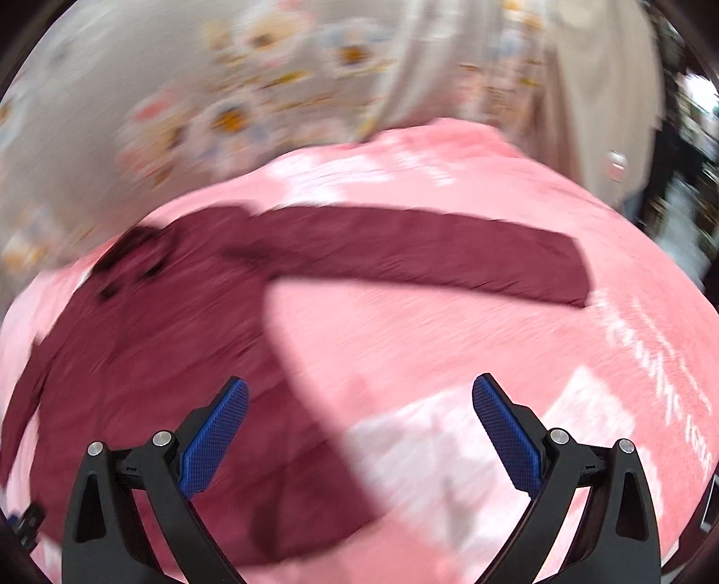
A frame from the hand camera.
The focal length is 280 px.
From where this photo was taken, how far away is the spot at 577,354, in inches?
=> 8.0
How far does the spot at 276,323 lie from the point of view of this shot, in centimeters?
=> 28.2
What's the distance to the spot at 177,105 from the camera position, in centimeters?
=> 35.1
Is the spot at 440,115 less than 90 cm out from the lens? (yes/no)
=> Yes
